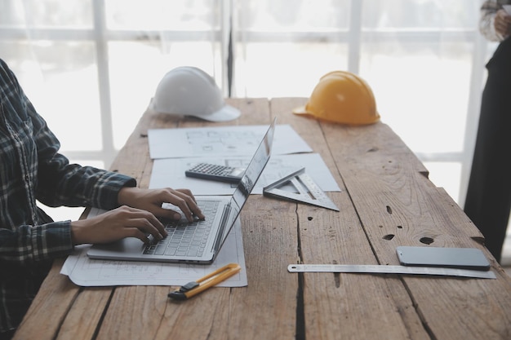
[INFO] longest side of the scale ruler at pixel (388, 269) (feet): 1
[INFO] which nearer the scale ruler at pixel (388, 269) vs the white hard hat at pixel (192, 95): scale ruler
